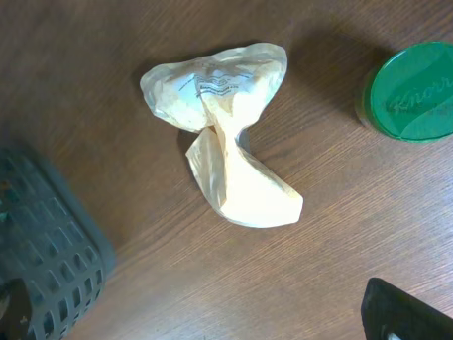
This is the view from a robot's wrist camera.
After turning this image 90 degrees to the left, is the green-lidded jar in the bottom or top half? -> top
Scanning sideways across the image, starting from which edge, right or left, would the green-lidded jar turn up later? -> left
